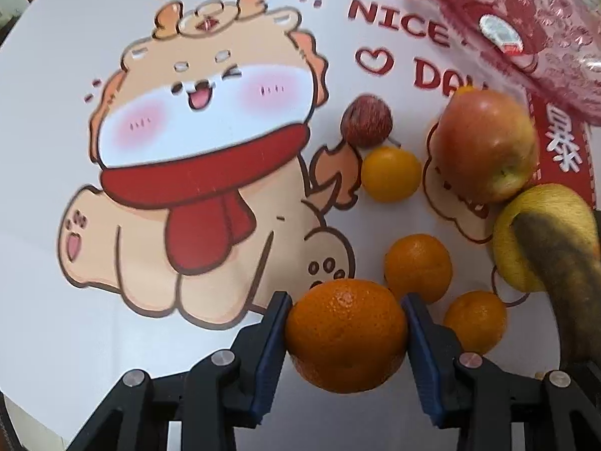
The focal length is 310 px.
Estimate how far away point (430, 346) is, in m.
0.082
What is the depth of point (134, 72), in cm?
17.6
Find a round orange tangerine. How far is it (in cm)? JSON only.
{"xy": [345, 336], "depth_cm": 9.2}
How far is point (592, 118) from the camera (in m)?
0.158
